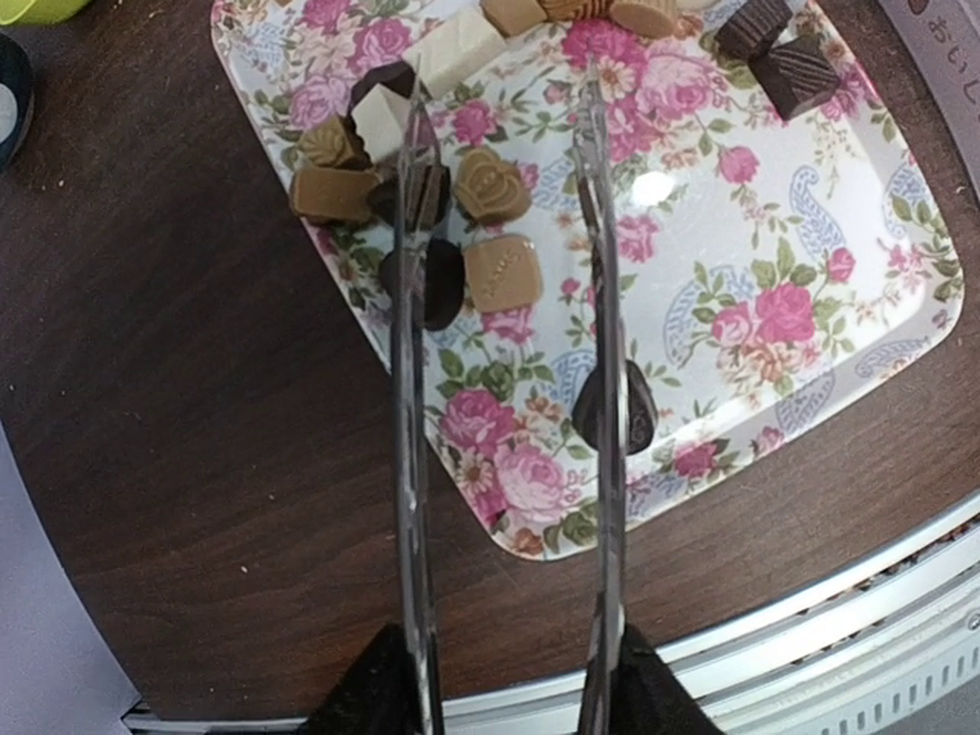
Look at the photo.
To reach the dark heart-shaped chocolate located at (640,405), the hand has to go right.
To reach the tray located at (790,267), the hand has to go right.
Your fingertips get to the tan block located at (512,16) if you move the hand 0.1 centimetres right, 14.2 centimetres up and 12.8 centimetres forward.
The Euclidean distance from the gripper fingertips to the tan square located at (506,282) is 12.0 centimetres.
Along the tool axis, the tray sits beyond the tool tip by 10.7 centimetres.
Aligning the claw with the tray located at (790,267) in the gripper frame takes 10.3 centimetres right and 5.6 centimetres up.
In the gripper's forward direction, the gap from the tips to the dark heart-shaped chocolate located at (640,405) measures 9.0 centimetres.
